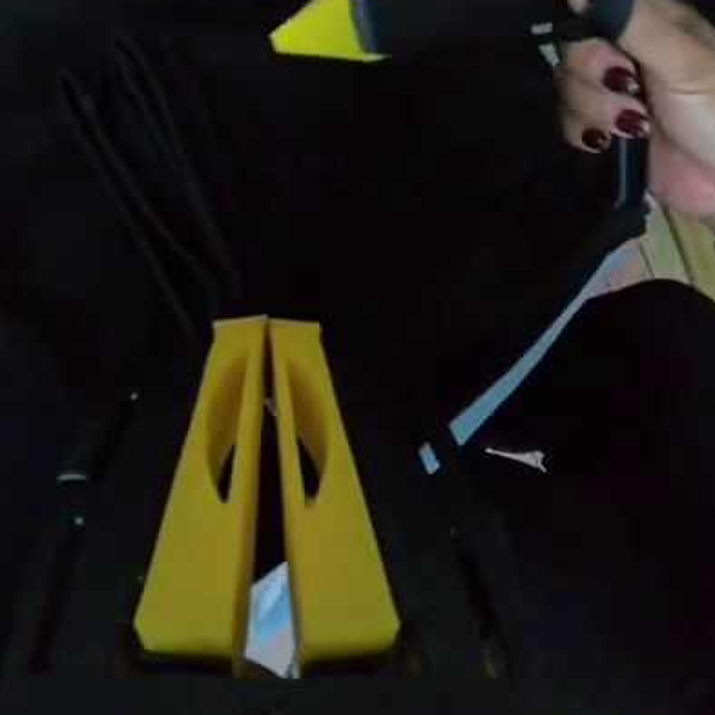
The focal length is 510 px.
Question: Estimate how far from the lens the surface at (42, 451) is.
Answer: I'd say 184 mm.

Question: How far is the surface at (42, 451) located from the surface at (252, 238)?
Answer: Looks like 145 mm.

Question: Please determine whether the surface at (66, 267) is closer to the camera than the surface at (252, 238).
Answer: yes

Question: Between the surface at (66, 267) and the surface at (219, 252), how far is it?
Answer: Best guess: 73 mm.

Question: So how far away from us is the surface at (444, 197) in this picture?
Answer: Somewhere near 331 mm.

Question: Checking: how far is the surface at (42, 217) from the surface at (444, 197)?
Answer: Estimated: 244 mm.

